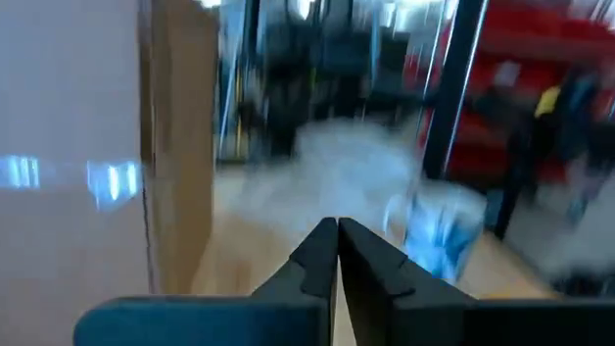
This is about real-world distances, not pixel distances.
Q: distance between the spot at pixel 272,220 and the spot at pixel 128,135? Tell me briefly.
About 0.360 m.

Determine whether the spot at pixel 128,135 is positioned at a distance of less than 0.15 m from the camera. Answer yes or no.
No

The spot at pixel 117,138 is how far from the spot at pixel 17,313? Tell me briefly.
The distance is about 0.154 m.

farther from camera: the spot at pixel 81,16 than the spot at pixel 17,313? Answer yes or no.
No

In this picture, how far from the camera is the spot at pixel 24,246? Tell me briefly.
Somewhere near 0.210 m.

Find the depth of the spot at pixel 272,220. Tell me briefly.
Looks like 0.539 m.

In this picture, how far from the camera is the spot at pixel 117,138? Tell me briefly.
I'd estimate 0.197 m.

